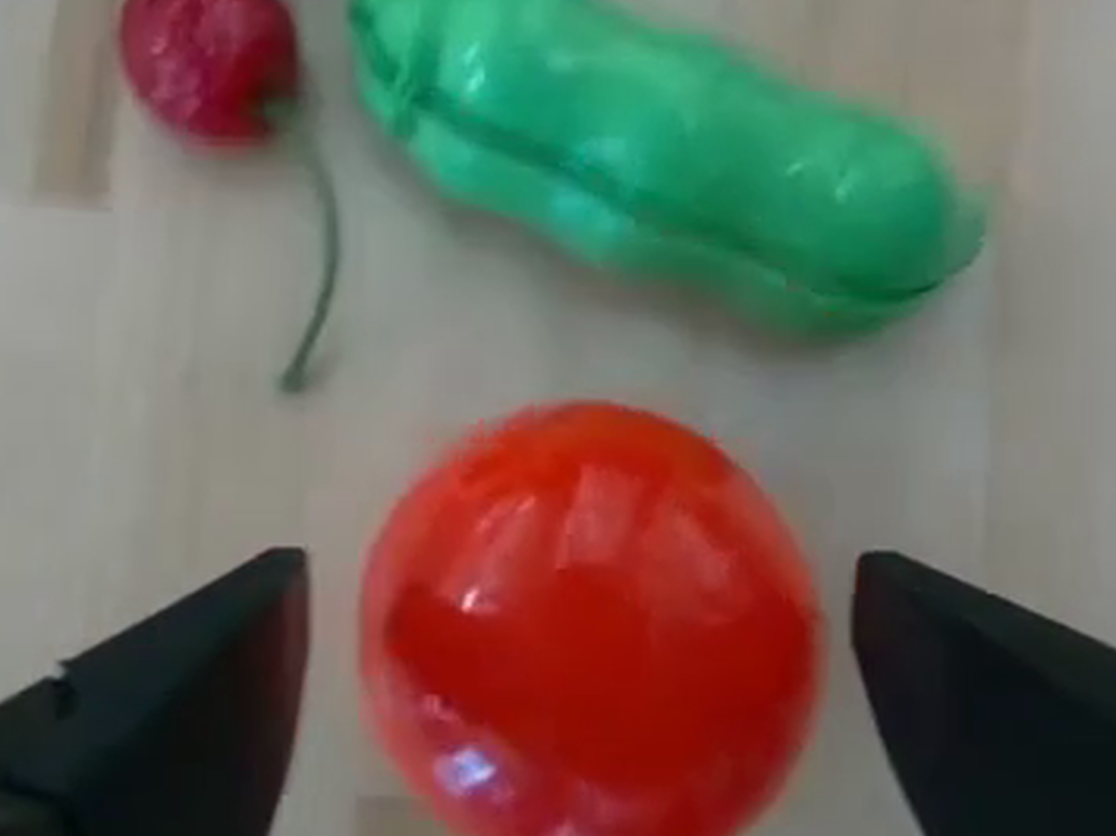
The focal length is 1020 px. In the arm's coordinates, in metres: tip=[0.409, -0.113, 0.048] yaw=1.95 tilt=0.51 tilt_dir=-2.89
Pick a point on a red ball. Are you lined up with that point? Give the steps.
Red ball: at (592, 627)
Where the gripper would land: (587, 592)
Error right in the image ≈ -0.001 m
Error up in the image ≈ -0.003 m
Image right, in the arm's axes = (cos(yaw), sin(yaw)) = (cos(1.95), sin(1.95)) = (-0.370, 0.929)
Image up, in the arm's axes = (-sin(yaw), cos(yaw)) = (-0.929, -0.370)
Move = error right · image right + error up · image up = -0.001 · (-0.370, 0.929) + (-0.003) · (-0.929, -0.370) = (0.003, 0.000) m
New position = tip + move = (0.409, -0.113) + (0.003, 0.000) = (0.412, -0.113) m
Length of the move = √(0.003² + 0.000²) = 0.003 m
Lined up (within 0.02 m)? 0.003 < 0.02, so yes
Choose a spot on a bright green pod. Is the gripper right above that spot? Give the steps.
Bright green pod: at (586, 121)
Where the gripper would land: (587, 592)
Error right in the image ≈ 0.001 m
Error up in the image ≈ 0.057 m
Image right, in the arm's axes = (cos(yaw), sin(yaw)) = (cos(1.95), sin(1.95)) = (-0.370, 0.929)
Image up, in the arm's axes = (-sin(yaw), cos(yaw)) = (-0.929, -0.370)
Move = error right · image right + error up · image up = 0.001 · (-0.370, 0.929) + 0.057 · (-0.929, -0.370) = (-0.053, -0.020) m
New position = tip + move = (0.409, -0.113) + (-0.053, -0.020) = (0.356, -0.133) m
Length of the move = √((-0.053)² + (-0.020)²) = 0.057 m
Lined up (within 0.02 m)? 0.057 ≥ 0.02, so no
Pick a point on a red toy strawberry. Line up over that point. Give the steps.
Red toy strawberry: at (209, 26)
Where the gripper would land: (587, 592)
Error right in the image ≈ -0.047 m
Error up in the image ≈ 0.074 m
Image right, in the arm's axes = (cos(yaw), sin(yaw)) = (cos(1.95), sin(1.95)) = (-0.370, 0.929)
Image up, in the arm's axes = (-sin(yaw), cos(yaw)) = (-0.929, -0.370)
Move = error right · image right + error up · image up = -0.047 · (-0.370, 0.929) + 0.074 · (-0.929, -0.370) = (-0.051, -0.071) m
New position = tip + move = (0.409, -0.113) + (-0.051, -0.071) = (0.358, -0.184) m
Length of the move = √((-0.051)² + (-0.071)²) = 0.087 m
Lined up to begin with (within 0.02 m)? 0.087 ≥ 0.02, so no
